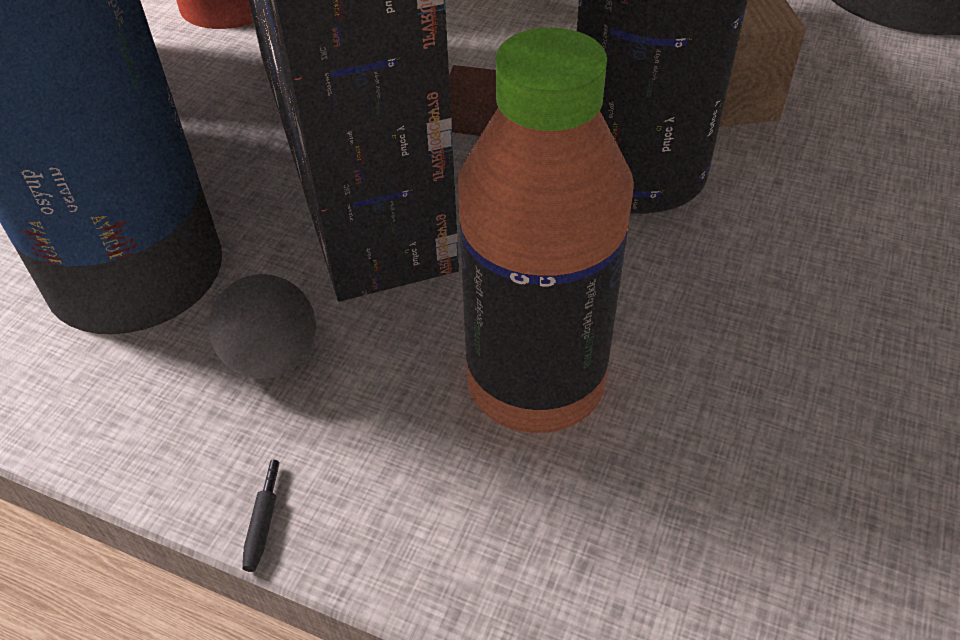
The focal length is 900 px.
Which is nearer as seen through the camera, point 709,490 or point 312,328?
point 709,490

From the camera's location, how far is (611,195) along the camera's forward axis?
260 mm

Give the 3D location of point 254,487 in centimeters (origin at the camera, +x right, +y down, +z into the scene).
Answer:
(-8.0, 6.0, 31.9)

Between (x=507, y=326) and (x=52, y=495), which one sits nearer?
(x=507, y=326)

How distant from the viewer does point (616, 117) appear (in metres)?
0.37

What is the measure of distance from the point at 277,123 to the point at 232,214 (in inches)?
2.72

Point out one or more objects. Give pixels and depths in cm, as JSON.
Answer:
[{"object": "ball", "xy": [262, 326], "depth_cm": 32.2}]

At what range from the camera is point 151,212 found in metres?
0.34

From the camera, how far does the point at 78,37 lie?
27.9 cm

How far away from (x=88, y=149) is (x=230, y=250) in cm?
10.1

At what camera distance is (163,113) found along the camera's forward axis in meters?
0.33

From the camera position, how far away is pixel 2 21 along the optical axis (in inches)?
10.35

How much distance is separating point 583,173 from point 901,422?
170mm

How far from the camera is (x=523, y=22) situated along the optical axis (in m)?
0.52

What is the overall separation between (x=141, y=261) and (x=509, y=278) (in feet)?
0.52

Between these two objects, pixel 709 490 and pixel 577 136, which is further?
pixel 709 490

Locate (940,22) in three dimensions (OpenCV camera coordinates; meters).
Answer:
(0.252, -0.163, 0.490)

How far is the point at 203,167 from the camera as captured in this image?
1.431 ft
